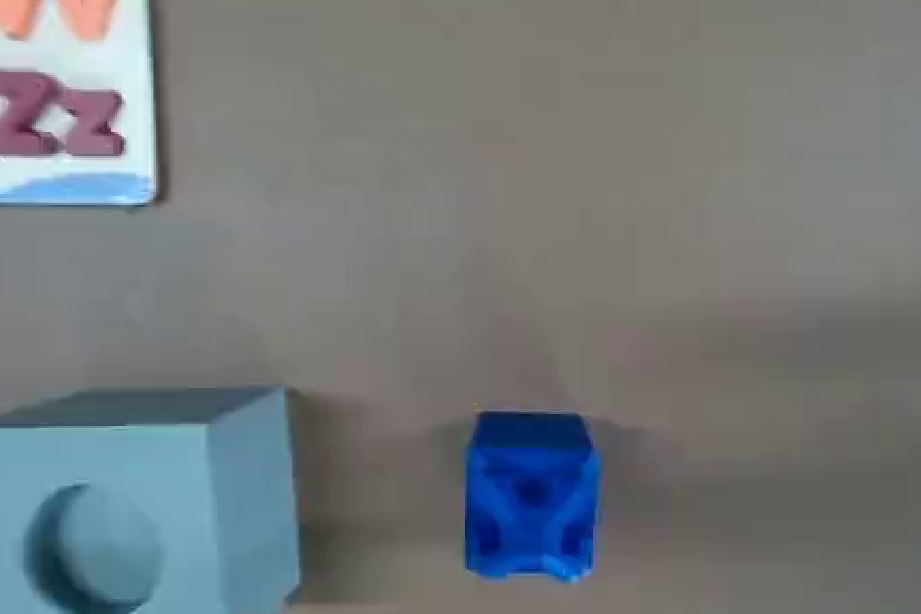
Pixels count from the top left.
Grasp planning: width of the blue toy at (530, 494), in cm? Just about 4.5 cm.
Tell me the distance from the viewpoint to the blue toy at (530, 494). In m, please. 0.245 m.
